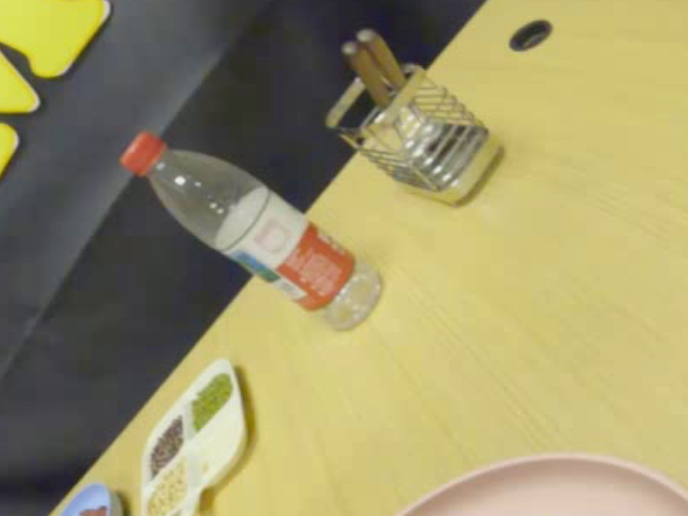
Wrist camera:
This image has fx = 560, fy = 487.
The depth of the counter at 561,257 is 353 millimetres.
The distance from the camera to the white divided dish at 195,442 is 510 millimetres.
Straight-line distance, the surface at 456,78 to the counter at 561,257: 413 millimetres.
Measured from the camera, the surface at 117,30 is 660 millimetres away.
